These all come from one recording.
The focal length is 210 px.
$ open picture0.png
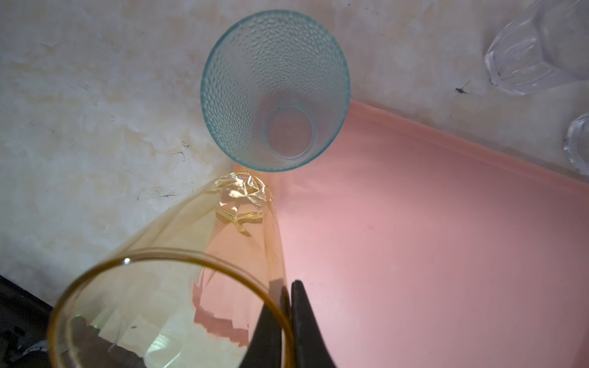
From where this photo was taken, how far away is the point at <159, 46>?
23.7 centimetres
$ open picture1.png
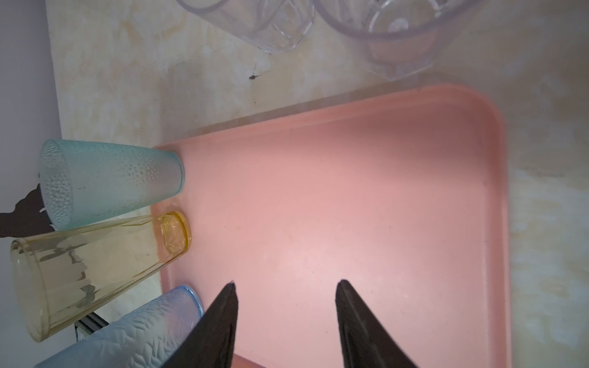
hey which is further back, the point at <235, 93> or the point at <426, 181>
the point at <235, 93>
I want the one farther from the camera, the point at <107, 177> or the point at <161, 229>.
the point at <161, 229>
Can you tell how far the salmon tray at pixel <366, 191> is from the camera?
17.2 centimetres
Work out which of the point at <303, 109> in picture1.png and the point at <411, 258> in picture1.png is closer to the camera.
the point at <411, 258> in picture1.png
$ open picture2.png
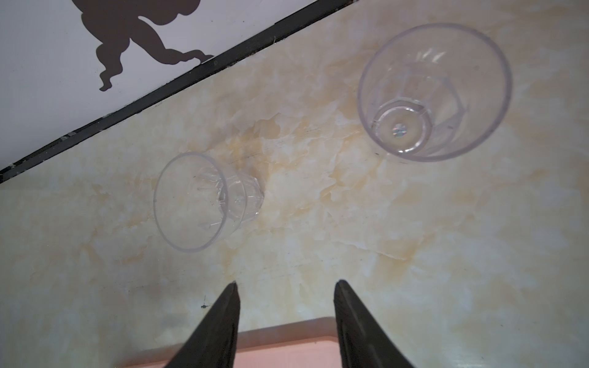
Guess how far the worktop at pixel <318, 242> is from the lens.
23.2 centimetres
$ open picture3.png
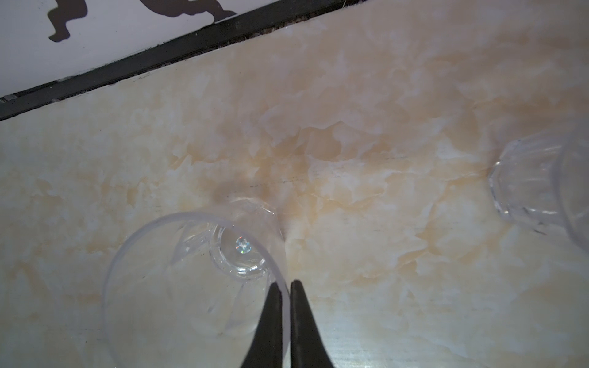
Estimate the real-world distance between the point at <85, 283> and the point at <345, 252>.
28.2 centimetres
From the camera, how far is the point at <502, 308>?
13.7 centimetres
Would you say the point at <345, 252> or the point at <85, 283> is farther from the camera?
the point at <85, 283>
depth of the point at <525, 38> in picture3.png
13.9 centimetres
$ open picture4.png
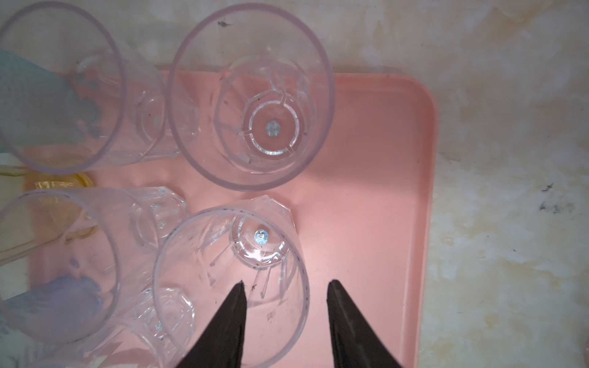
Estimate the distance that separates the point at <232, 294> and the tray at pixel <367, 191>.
14.1 centimetres
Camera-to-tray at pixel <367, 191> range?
18.4 centimetres
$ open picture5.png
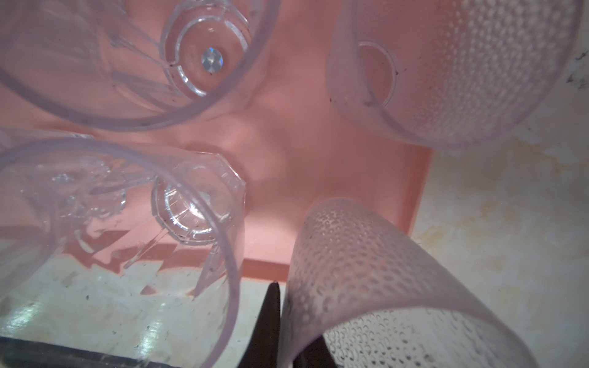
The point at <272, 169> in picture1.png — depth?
21.3 centimetres
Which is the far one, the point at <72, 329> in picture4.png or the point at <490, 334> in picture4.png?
the point at <490, 334> in picture4.png
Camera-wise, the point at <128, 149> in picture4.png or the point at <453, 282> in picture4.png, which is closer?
the point at <128, 149> in picture4.png
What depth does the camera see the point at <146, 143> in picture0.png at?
23.9 centimetres
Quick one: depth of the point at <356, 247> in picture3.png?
16.0 centimetres
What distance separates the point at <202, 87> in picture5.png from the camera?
13.6 centimetres
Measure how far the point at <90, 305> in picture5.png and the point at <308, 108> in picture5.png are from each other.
22.0 centimetres
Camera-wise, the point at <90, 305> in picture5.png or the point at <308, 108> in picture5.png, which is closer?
the point at <308, 108> in picture5.png
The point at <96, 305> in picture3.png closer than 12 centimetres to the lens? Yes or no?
no
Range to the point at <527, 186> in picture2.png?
17.9 centimetres
